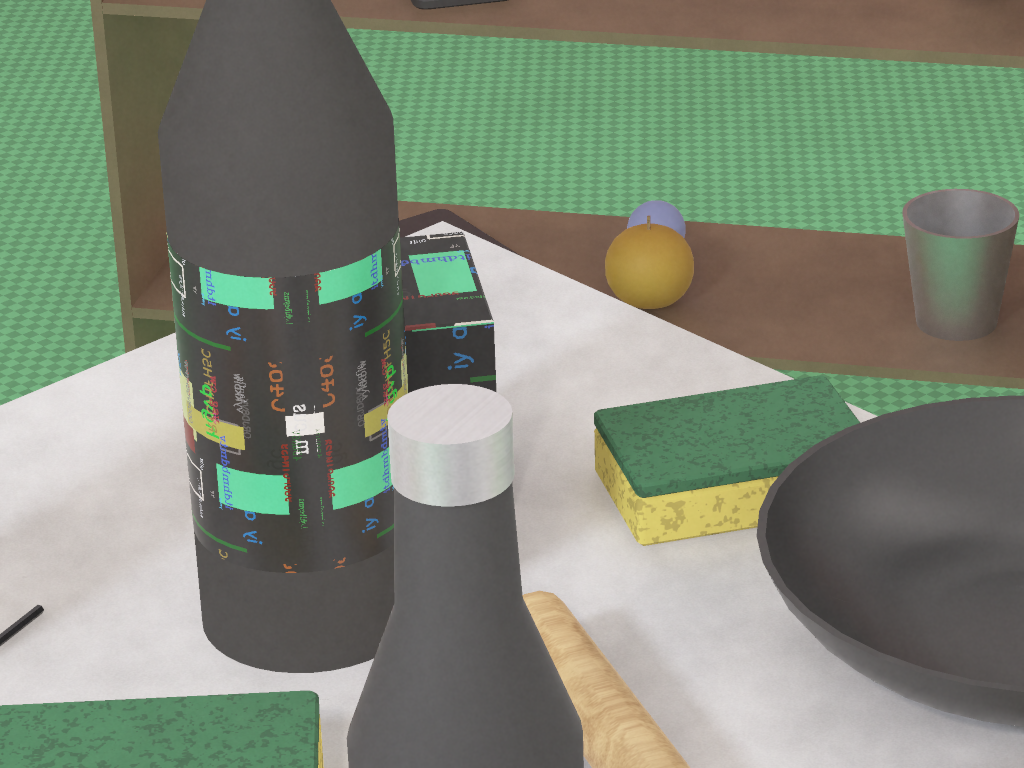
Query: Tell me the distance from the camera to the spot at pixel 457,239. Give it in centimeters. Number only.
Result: 118
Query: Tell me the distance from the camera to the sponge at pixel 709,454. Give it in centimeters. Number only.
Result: 117
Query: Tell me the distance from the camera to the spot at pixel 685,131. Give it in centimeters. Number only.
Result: 316
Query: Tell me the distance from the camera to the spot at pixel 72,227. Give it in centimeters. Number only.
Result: 301
